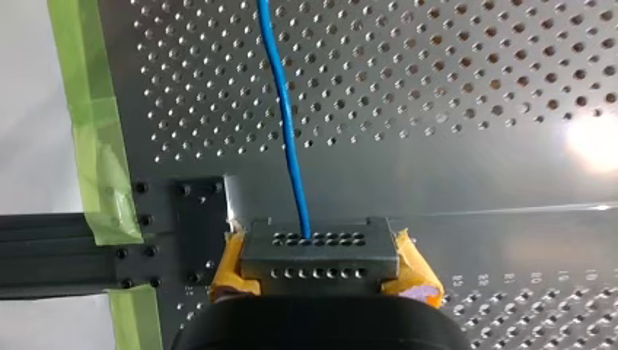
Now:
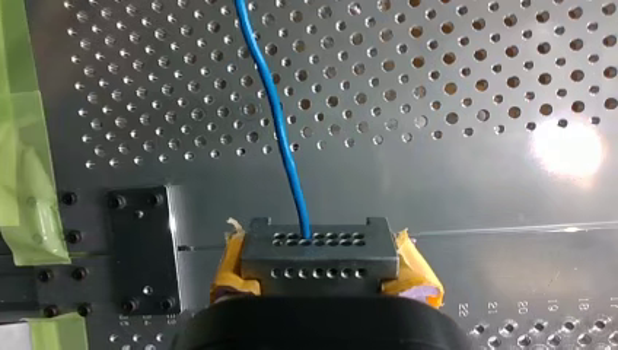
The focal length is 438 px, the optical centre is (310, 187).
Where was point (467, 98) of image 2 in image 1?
[482, 96]
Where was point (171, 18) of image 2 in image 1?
[225, 33]
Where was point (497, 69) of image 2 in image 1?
[509, 70]
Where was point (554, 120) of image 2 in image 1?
[560, 113]
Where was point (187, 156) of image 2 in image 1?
[240, 151]
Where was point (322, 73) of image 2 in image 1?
[355, 77]
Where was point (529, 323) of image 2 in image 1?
[543, 291]
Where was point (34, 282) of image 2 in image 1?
[112, 258]
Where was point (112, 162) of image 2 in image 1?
[178, 157]
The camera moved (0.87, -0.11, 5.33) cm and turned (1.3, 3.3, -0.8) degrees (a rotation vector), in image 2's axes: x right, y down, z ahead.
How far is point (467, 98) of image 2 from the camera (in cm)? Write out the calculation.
Same point in image 1: (482, 96)
Lens distortion: small
With the camera's turn undone = (482, 96) rotated by (-1.3, -3.3, 0.8) degrees = (454, 110)
Shift in x = 454 - 467 = -13 px
Pixels from centre = 454 - 310 = 144 px
Depth = (focal length × move right - pixels from centre × move ahead) / shift = (438 × 0.87 - 144 × 5.33) / (-13) = (381.06 - 767.52) / (-13) = -386.46 / (-13) = 29.7 cm
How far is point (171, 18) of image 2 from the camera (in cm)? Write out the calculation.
Same point in image 1: (225, 33)
Lens distortion: small
With the camera's turn undone = (225, 33) rotated by (-1.3, -3.3, 0.8) degrees = (201, 41)
Shift in x = 201 - 171 = 30 px
Pixels from centre = 201 - 310 = -109 px
Depth = (focal length × move right - pixels from centre × move ahead) / shift = (438 × 0.87 - (-109) × 5.33) / 30 = (381.06 - (-580.97)) / 30 = 962.03 / 30 = 32.1 cm
